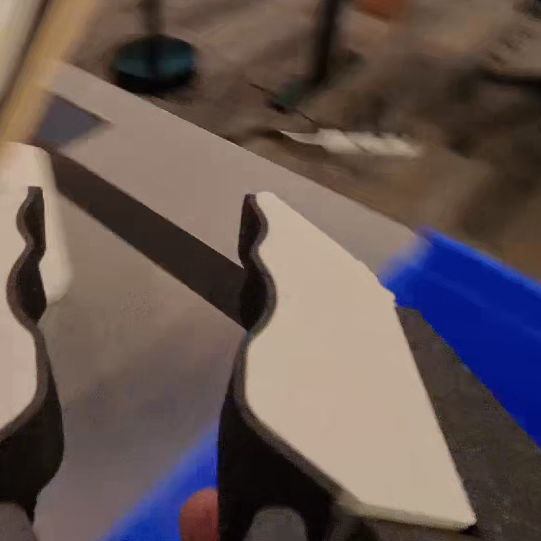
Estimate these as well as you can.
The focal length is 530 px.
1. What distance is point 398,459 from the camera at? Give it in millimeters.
74mm
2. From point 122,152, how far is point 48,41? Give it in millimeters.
315mm
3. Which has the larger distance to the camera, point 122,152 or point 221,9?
point 221,9
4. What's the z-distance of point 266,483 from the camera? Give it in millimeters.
74mm
